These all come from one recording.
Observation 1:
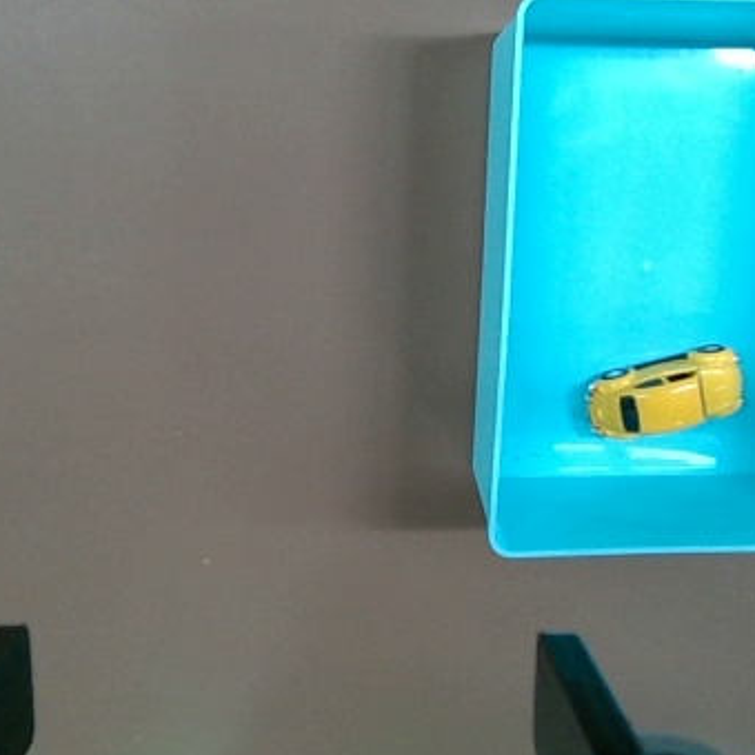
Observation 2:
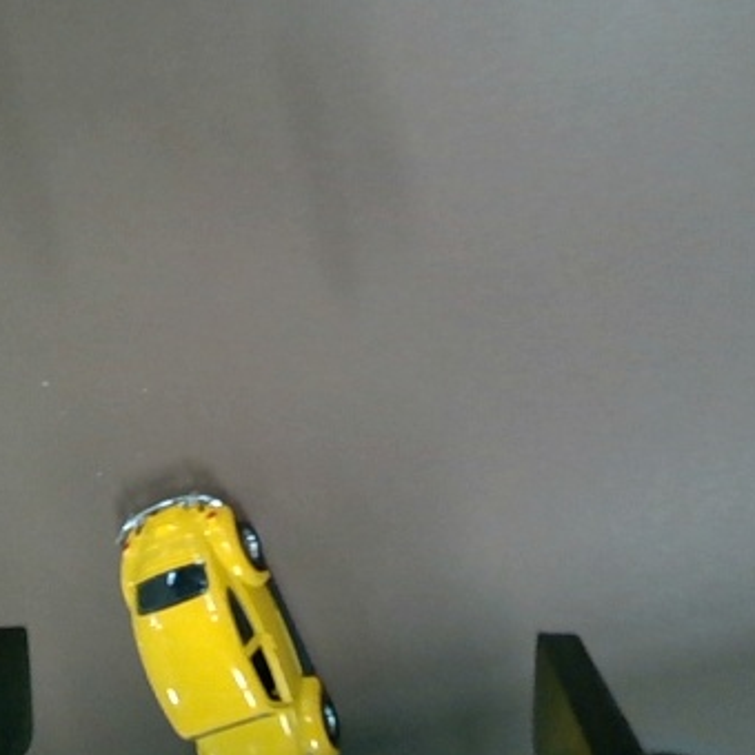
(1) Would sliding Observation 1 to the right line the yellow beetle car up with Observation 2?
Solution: no
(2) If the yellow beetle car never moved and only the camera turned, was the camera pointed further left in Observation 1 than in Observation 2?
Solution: yes
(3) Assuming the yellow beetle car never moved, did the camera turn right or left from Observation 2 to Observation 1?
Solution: left
